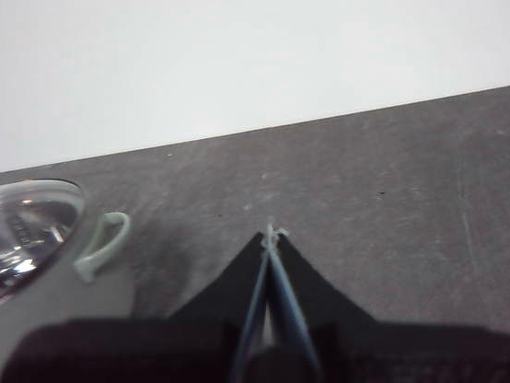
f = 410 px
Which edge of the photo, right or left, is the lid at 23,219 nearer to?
left

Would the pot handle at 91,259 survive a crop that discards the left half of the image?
no

